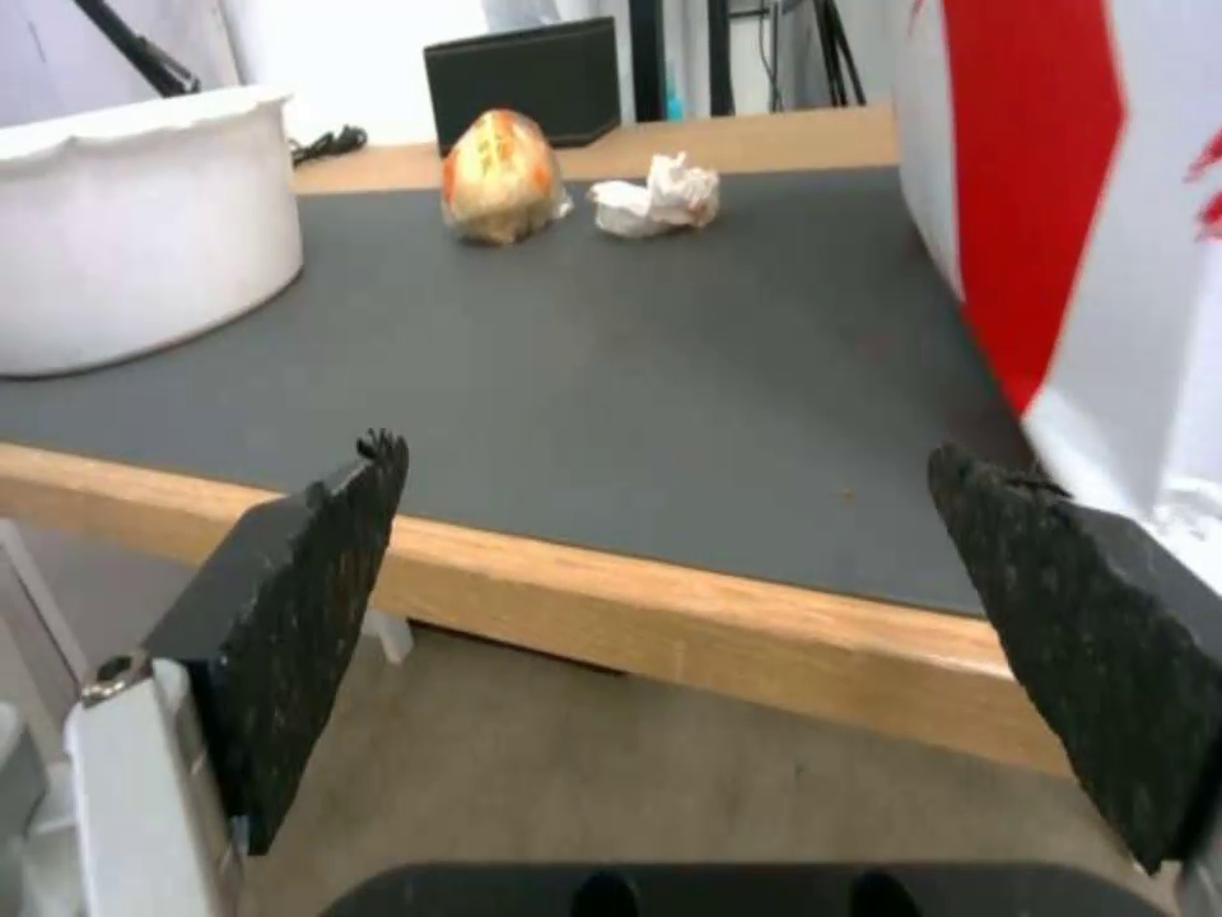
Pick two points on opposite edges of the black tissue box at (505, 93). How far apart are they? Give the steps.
Actual span: about 22.2 cm
Opposite edges: (432, 105), (618, 77)
Apparent span = sqrt((618 - 432)^2 + (105 - 77)^2) = 188 px
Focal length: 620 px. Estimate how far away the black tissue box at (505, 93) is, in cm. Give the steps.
Distance = focal length * actual span / apparent span = 620 * 22.2 / 188 = 73.2 cm
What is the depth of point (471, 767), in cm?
107.1
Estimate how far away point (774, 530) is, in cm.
18.8
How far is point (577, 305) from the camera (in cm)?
33.2
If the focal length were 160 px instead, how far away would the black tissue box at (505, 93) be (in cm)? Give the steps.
Distance = focal length * actual span / apparent span = 160 * 22.2 / 188 = 18.9 cm
